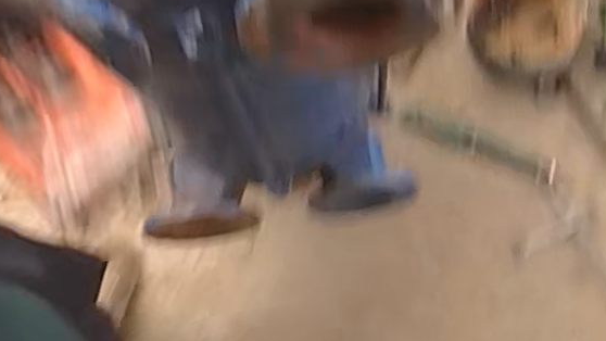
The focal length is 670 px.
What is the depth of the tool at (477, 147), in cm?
151.7
